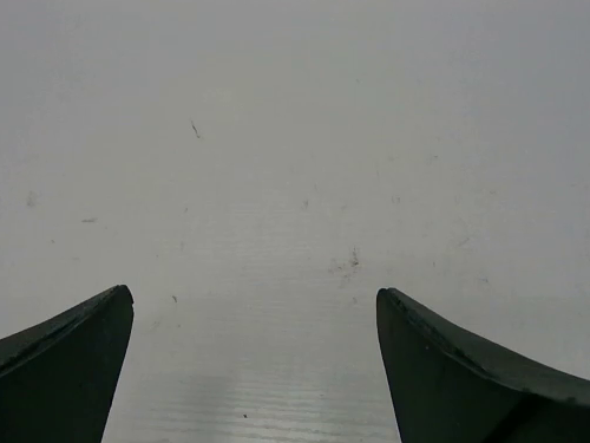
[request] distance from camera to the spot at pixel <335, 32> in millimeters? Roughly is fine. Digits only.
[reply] 349
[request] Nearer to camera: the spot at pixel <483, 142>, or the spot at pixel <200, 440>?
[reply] spot at pixel <200, 440>
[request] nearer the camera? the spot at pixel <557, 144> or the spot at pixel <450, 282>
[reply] spot at pixel <450, 282>
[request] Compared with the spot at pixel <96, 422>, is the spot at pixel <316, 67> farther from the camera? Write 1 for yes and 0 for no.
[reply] 1
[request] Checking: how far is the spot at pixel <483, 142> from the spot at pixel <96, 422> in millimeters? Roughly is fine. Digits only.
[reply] 260
